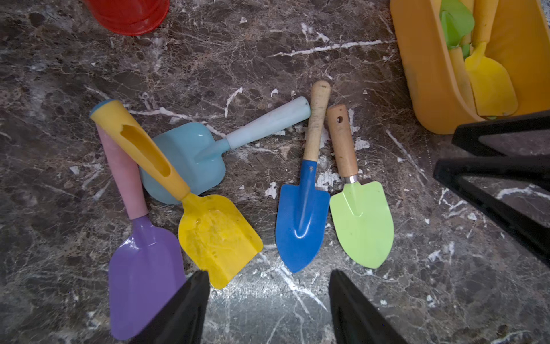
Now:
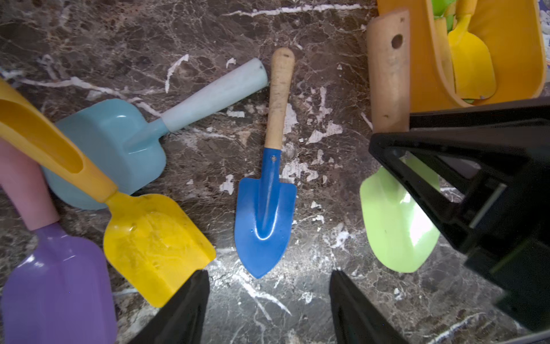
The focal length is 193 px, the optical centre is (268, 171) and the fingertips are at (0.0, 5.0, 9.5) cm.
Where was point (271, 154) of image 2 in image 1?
[309, 165]
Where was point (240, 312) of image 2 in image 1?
[282, 302]
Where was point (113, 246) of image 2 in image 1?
[185, 236]
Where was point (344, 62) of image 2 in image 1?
[369, 87]
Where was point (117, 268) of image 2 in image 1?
[187, 254]
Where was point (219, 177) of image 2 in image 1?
[265, 184]
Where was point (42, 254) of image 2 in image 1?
[135, 239]
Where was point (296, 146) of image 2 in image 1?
[328, 159]
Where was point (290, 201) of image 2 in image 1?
[323, 207]
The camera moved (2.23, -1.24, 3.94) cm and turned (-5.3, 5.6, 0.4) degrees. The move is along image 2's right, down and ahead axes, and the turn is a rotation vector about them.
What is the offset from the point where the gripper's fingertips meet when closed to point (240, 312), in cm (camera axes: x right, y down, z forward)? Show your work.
Same point in image 1: (282, 302)
Lens distortion: small
Without the rotation = (282, 302) rotated by (5.3, -5.6, -0.4) degrees = (264, 277)
Parallax in y = 277 - 312 = -35 px
Pixels from centre = 277 - 171 = 106 px
Depth = (focal length * move down - pixels from centre * move ahead) / parallax = (193 * (-1.24) - 106 * 3.94) / (-35) = (-239.32 - 417.64) / (-35) = -656.96 / (-35) = 18.8 cm
Right of the camera ~ -2.7 cm
Down from the camera ~ 12.9 cm
Offset = (right, down, depth) - fingertips = (-2.7, 12.9, 18.8) - (0.0, 5.0, 9.5) = (-2.7, 7.9, 9.3) cm
If I closed now, would that point be between the fingertips? no
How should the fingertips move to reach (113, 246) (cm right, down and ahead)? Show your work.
Same point in image 1: (185, 236)
Lens distortion: small
Without the rotation = (185, 236) rotated by (5.3, -5.6, -0.4) degrees = (165, 220)
Parallax in x = 165 - 113 = 52 px
Pixels from centre = 165 - 268 = -103 px
Depth = (focal length * move right - pixels from centre * move ahead) / parallax = (193 * 2.23 - (-103) * 3.94) / 52 = (430.39 - (-405.82)) / 52 = 836.21 / 52 = 16.1 cm
Right of the camera ~ -12.9 cm
Down from the camera ~ 5.9 cm
Offset = (right, down, depth) - fingertips = (-12.9, 5.9, 16.1) - (0.0, 5.0, 9.5) = (-12.9, 0.9, 6.6) cm
If I closed now, would that point be between the fingertips? no
